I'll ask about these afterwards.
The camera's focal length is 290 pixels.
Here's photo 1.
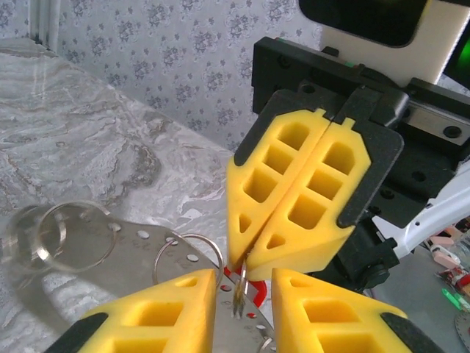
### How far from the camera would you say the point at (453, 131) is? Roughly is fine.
~11 cm

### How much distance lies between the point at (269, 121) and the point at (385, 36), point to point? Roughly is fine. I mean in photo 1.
~5 cm

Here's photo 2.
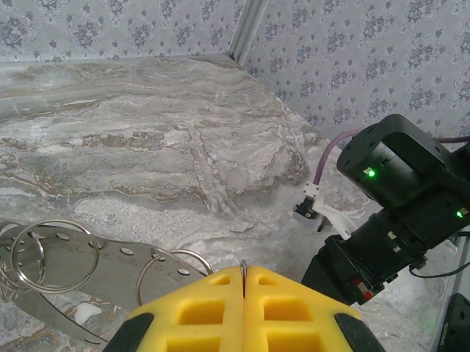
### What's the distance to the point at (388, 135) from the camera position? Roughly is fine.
~24 cm

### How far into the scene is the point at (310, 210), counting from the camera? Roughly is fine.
~33 cm

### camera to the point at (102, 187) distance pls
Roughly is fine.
~36 cm

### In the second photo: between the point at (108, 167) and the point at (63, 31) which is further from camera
The point at (63, 31)

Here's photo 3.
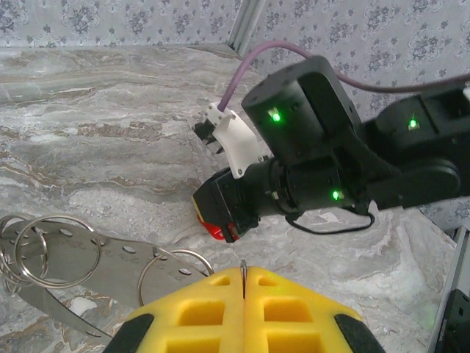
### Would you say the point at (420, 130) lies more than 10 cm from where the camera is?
Yes

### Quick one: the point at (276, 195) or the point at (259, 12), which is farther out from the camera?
The point at (259, 12)

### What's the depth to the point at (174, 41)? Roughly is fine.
~69 cm

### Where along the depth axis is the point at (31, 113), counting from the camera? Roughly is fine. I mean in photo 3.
~38 cm

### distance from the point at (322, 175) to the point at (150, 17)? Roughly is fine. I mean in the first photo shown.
~67 cm

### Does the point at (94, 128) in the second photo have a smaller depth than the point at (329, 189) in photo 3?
No

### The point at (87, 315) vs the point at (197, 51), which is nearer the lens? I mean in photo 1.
The point at (87, 315)

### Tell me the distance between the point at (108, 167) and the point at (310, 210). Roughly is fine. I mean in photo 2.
~27 cm

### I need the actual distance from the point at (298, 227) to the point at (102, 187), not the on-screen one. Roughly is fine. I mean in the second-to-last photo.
~28 cm

